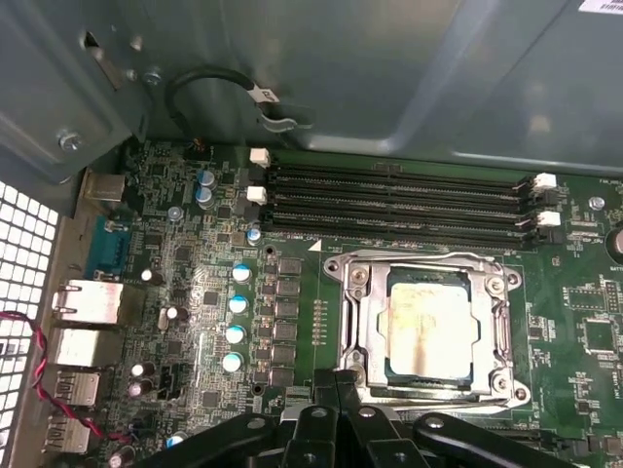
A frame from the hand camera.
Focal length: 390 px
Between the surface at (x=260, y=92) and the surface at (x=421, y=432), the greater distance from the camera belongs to the surface at (x=260, y=92).
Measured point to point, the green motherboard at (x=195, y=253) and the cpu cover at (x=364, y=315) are 3.5 inches apart.
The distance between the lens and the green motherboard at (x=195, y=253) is 7.6 inches.
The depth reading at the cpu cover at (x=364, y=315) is 7.3 inches.
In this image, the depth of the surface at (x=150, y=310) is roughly 7.3 inches.
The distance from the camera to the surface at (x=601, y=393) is 7.4 inches.
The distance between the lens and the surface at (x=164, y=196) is 7.8 inches.
